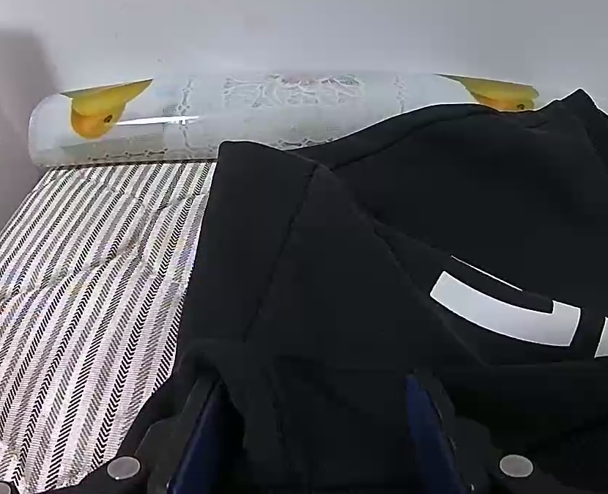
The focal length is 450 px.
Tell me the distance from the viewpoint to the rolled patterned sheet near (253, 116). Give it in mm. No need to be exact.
248
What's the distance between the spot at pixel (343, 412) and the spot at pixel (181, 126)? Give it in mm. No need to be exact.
192
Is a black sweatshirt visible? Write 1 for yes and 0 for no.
1
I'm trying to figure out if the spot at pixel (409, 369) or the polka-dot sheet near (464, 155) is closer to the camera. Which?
Not visible
